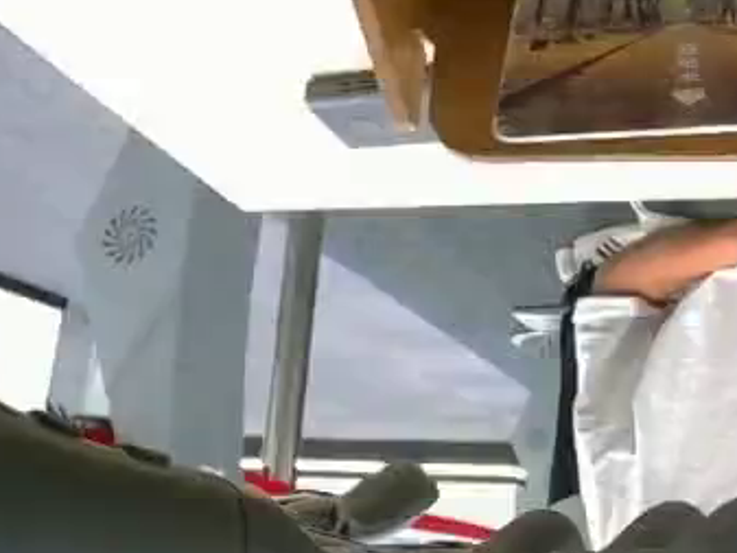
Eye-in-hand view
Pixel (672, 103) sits 5.1 inches from the camera.
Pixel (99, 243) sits 58.9 inches from the camera.
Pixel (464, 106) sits 6.8 inches from the camera.
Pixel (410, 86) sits 7.3 inches from the camera.
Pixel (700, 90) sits 5.1 inches from the camera.
